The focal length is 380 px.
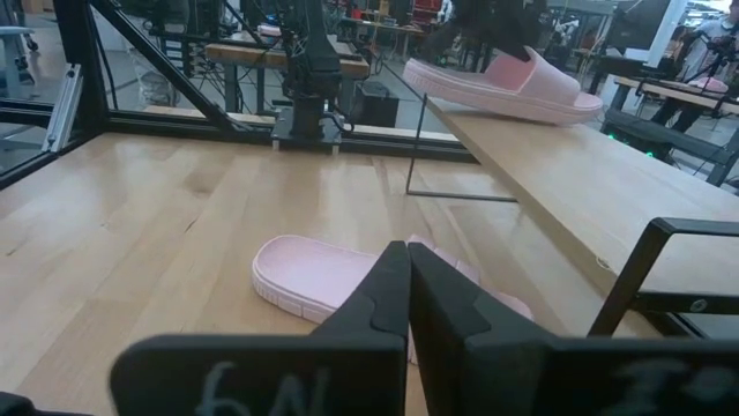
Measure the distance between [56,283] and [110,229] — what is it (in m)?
0.091

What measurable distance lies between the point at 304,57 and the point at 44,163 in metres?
0.409

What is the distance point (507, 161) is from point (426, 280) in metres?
0.260

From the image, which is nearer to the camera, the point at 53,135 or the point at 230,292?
the point at 230,292

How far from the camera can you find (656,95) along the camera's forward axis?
3.220m

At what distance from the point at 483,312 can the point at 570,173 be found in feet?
0.930

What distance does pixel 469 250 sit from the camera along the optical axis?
18.37 inches

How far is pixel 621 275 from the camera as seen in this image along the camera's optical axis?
17.1 cm

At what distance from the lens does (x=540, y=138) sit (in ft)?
1.318

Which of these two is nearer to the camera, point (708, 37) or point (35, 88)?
point (35, 88)

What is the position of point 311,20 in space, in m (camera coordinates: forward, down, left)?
(0.619, -0.310, 0.096)

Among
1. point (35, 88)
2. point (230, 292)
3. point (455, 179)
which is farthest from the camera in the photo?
point (35, 88)

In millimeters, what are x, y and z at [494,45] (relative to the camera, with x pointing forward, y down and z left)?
(450, -195, -151)

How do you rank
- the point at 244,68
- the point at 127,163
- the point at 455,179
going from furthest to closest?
the point at 244,68 > the point at 455,179 > the point at 127,163

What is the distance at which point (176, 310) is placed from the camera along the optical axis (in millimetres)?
319

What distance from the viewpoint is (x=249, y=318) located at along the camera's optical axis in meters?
0.322

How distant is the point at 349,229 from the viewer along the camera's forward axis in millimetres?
472

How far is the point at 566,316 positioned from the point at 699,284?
21.7 cm

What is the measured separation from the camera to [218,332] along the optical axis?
0.304 metres

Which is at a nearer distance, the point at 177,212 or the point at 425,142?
the point at 177,212

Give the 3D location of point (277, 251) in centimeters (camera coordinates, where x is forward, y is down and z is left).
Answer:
(36.0, 4.2, 8.7)

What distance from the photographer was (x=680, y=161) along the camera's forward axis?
284.0 centimetres

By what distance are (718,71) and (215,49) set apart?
3751 millimetres
